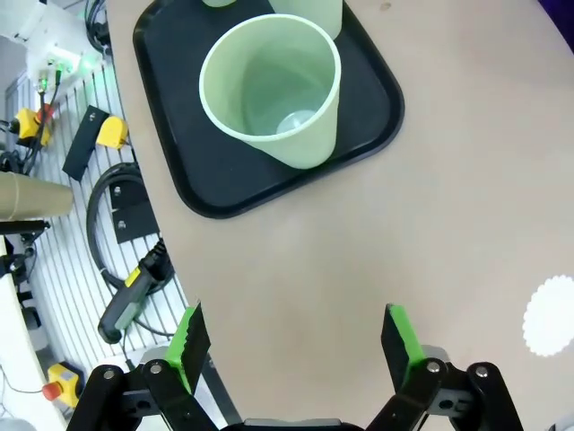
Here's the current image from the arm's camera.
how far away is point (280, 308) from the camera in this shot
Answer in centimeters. approx. 33.9 centimetres
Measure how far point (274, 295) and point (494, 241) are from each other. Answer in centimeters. approx. 24.4 centimetres
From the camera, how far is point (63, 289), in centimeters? approx. 57.4 centimetres
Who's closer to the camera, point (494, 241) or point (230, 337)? point (494, 241)
